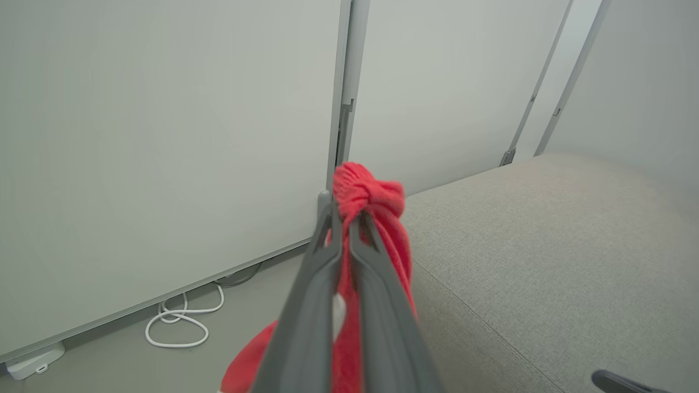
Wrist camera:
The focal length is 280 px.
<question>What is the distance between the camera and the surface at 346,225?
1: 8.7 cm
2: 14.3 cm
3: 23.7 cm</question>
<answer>1</answer>
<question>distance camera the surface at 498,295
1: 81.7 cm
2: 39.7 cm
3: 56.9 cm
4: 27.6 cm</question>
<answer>2</answer>
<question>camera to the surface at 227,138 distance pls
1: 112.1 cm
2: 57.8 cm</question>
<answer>2</answer>
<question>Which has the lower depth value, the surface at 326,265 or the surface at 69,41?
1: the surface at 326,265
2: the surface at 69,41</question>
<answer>1</answer>
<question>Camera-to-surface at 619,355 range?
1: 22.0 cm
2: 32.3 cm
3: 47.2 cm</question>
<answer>2</answer>
